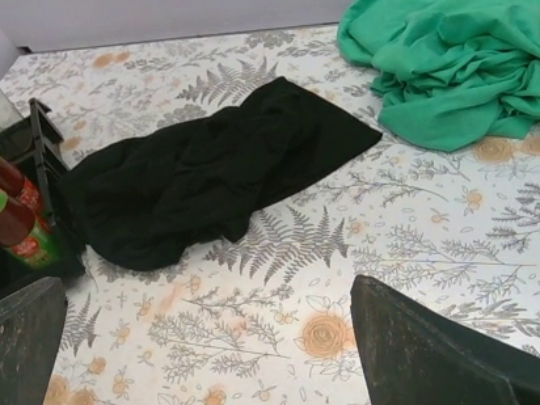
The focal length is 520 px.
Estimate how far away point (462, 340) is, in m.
0.094
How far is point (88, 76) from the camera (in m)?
0.892
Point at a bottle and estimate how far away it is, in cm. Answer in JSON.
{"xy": [3, 216], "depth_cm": 54.0}
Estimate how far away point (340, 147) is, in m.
0.593
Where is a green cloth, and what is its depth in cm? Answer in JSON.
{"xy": [480, 57], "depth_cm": 52.3}
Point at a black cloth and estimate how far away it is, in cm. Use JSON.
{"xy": [168, 190], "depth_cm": 55.3}
